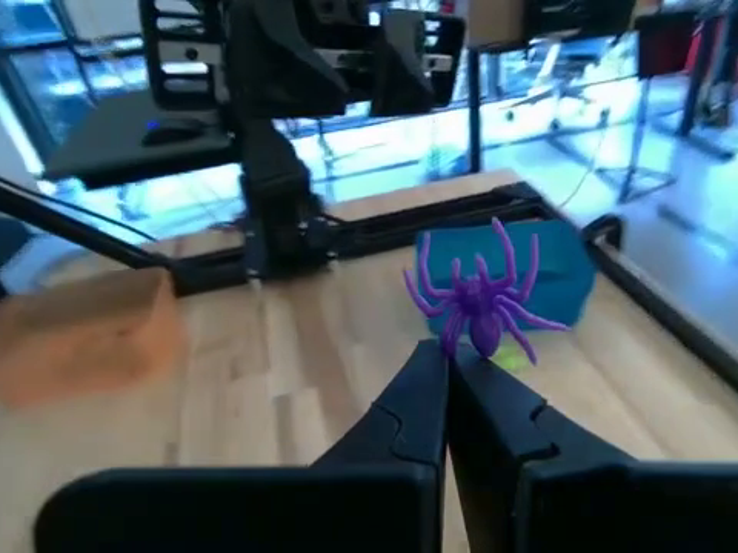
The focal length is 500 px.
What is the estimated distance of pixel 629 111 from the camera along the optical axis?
3221 mm

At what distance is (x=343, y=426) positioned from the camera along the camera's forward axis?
18.26 inches

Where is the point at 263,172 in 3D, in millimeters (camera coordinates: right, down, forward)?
(-124, -124, 605)

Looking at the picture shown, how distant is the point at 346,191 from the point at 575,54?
174.7 centimetres

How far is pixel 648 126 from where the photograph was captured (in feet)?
10.362

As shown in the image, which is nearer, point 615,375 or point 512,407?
point 512,407

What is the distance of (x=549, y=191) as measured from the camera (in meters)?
2.569

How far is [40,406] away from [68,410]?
35 mm

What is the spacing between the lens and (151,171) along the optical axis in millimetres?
1003

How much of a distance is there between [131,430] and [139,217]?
2700 millimetres

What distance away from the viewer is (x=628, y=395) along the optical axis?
1.457 ft

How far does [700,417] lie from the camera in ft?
1.355

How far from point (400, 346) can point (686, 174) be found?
272.6 centimetres

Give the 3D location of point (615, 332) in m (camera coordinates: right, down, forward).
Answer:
(0.262, 0.060, 0.511)

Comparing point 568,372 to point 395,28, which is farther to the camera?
point 568,372

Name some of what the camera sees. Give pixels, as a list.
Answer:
- purple spider decoration (482, 304)

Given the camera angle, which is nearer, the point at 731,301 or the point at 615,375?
the point at 615,375

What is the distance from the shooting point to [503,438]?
0.064m
